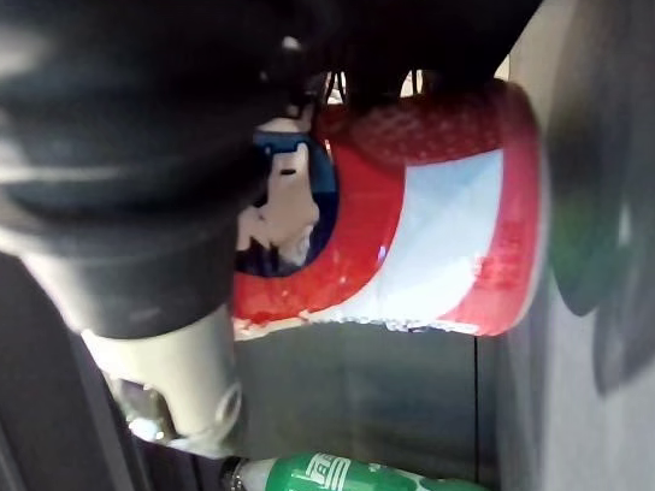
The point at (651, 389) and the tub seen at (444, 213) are 5 cm apart.
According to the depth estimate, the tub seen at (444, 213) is 9 cm from the camera.
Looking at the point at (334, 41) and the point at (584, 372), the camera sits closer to the point at (334, 41).
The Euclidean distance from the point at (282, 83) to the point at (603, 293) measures 8 cm.
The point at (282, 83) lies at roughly 7 cm from the camera.
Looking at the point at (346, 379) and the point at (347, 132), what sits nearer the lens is the point at (347, 132).
